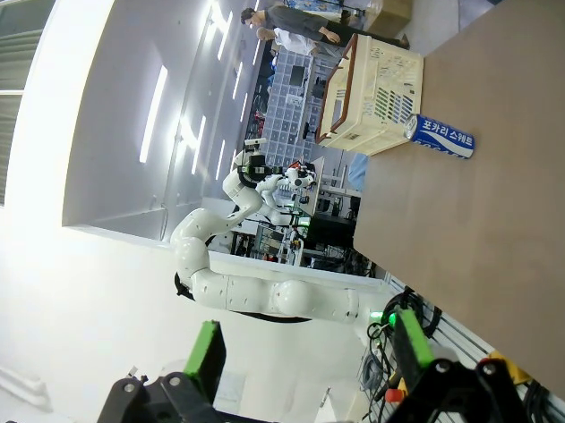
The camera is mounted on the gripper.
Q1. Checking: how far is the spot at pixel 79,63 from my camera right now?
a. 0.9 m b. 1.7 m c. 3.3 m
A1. b

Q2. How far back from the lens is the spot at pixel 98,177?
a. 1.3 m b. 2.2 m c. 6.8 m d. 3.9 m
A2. b

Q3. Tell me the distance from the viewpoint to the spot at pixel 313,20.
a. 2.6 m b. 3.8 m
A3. a

